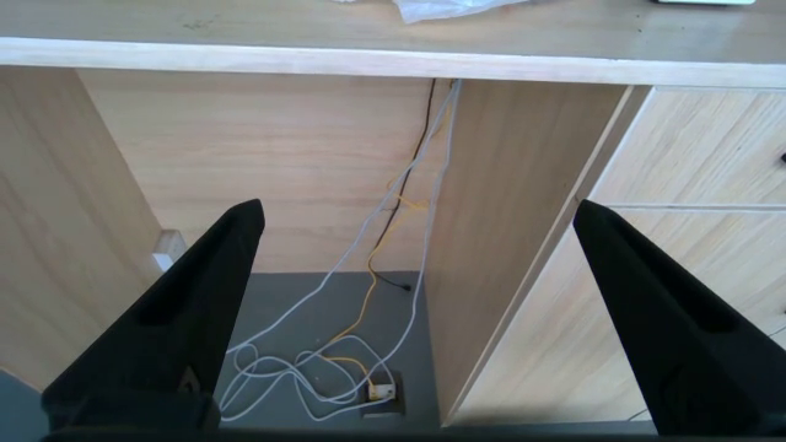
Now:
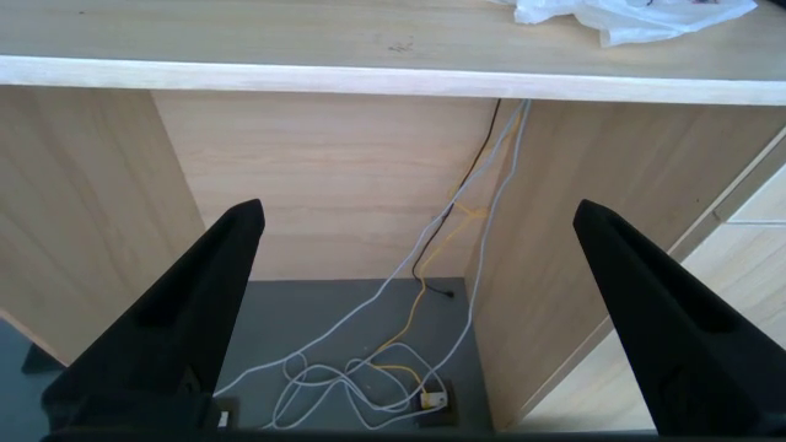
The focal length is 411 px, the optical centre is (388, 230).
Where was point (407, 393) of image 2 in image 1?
[354, 385]
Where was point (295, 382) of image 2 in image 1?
[244, 373]
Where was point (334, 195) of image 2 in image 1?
[280, 187]
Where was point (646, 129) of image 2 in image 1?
[533, 114]
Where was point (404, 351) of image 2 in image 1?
[356, 344]
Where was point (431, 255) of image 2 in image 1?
[386, 249]
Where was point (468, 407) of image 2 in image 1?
[416, 399]
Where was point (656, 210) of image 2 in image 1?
[539, 195]
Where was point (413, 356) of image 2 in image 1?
[364, 348]
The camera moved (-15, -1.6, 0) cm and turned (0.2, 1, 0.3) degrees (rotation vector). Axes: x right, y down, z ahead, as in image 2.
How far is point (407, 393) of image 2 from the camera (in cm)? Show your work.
Same point in image 1: (354, 385)
Lens distortion: small
With the camera's turn undone = (354, 385) rotated by (-0.2, -1, -0.3) degrees = (348, 387)
Disparity in x = 348 − 407 = -59 px
Pixels from centre = 348 − 388 = -40 px
Depth = (focal length × move right − pixels from centre × move ahead) ÷ disparity = (411 × (-15) − (-40) × 0) ÷ (-59) = (-6165 − 0) ÷ (-59) = -6165 ÷ (-59) = 104.5 cm
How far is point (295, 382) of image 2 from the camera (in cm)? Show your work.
Same point in image 1: (244, 373)
Lens distortion: small
With the camera's turn undone = (244, 373) rotated by (-0.2, -1, -0.3) degrees = (236, 376)
Disparity in x = 236 − 295 = -59 px
Pixels from centre = 236 − 388 = -152 px
Depth = (focal length × move right − pixels from centre × move ahead) ÷ disparity = (411 × (-15) − (-152) × 0) ÷ (-59) = (-6165 − 0) ÷ (-59) = -6165 ÷ (-59) = 104.5 cm
